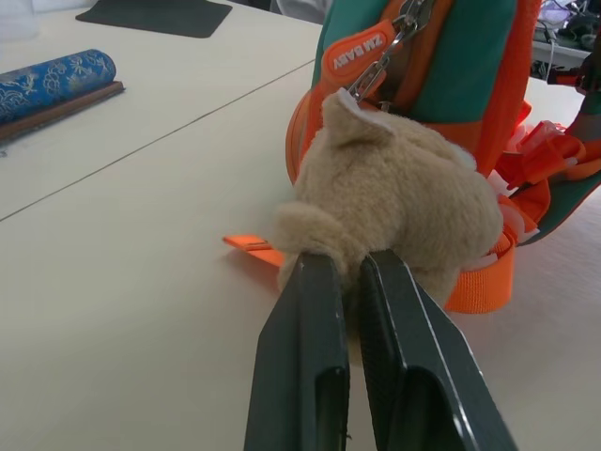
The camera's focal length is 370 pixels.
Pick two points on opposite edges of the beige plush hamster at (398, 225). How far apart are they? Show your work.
True size: about 5.5 cm
Endpoints: (295, 182), (477, 259)
Apparent size = sqrt((477 - 295)^2 + (259 - 182)^2) = 198 px
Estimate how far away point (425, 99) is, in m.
0.136
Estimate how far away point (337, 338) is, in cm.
6.3
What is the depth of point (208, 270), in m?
0.202
